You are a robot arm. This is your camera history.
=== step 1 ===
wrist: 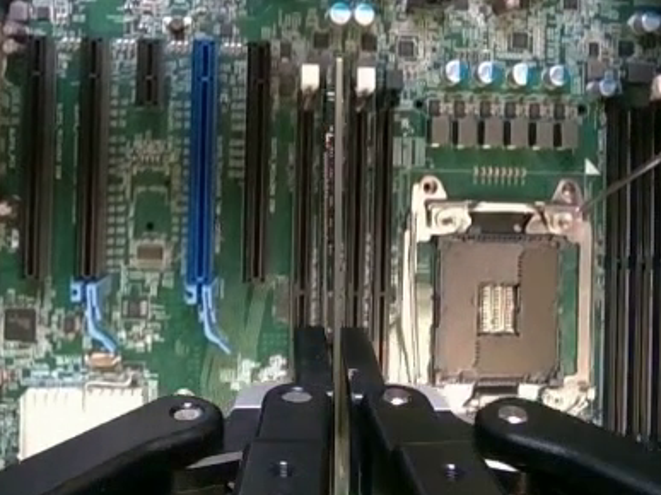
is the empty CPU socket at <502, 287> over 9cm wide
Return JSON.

{"answer": false}

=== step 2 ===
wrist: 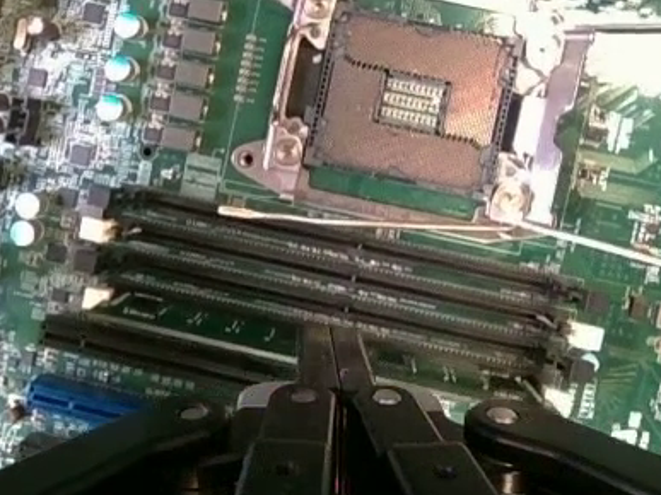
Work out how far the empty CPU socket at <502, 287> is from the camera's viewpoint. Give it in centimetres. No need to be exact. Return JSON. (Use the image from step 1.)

{"answer_cm": 26}

